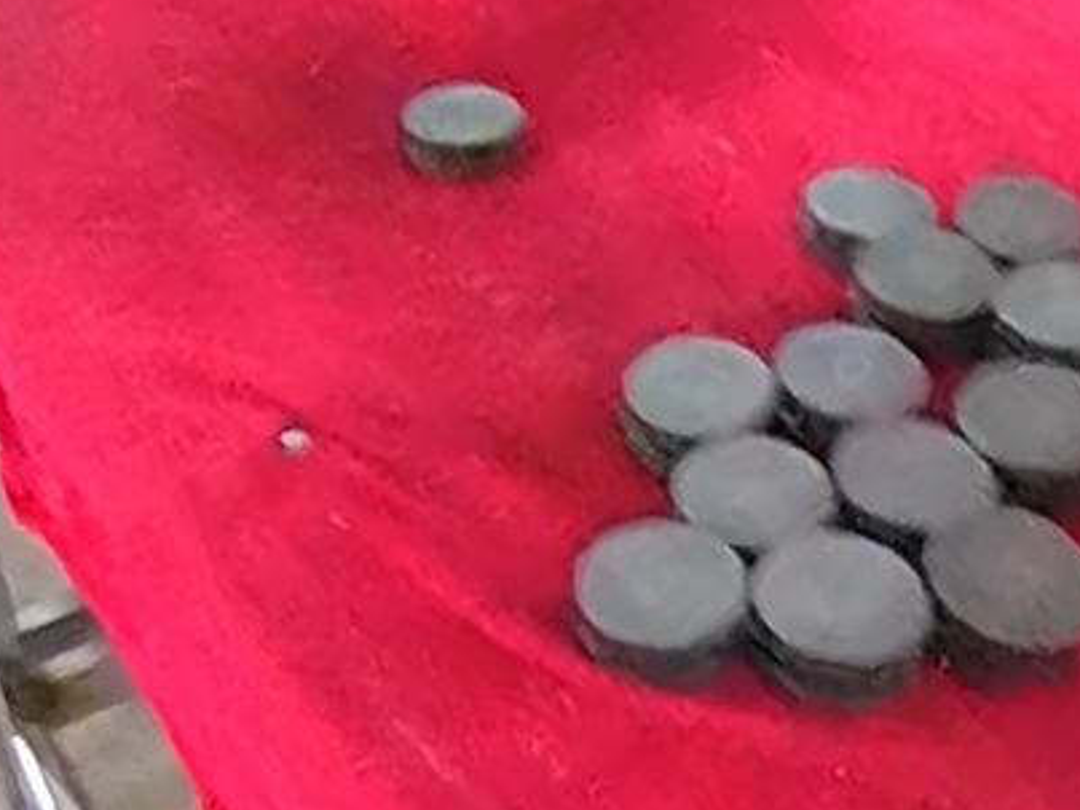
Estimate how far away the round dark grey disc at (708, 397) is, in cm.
39.7
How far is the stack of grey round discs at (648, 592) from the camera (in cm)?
34.8
